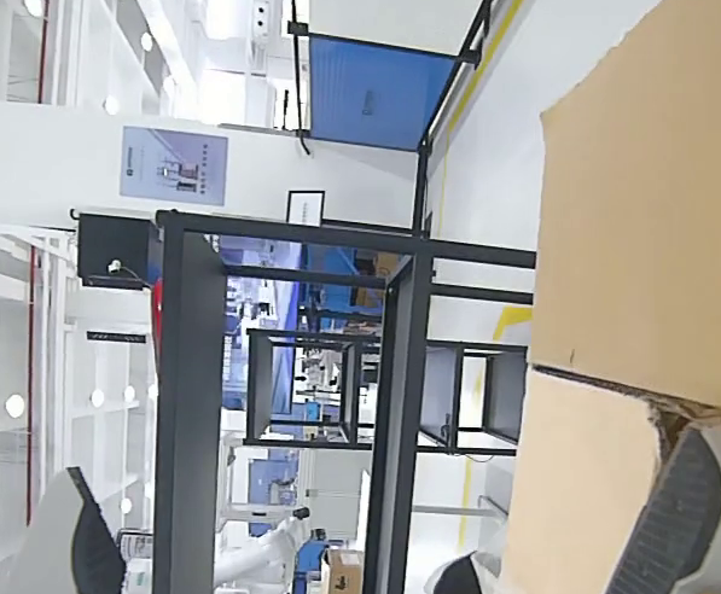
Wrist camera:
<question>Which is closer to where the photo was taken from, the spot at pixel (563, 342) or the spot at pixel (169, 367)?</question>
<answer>the spot at pixel (563, 342)</answer>
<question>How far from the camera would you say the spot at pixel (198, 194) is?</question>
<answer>393.6 cm</answer>
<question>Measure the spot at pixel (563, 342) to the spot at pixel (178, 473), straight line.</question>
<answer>66.3 cm</answer>
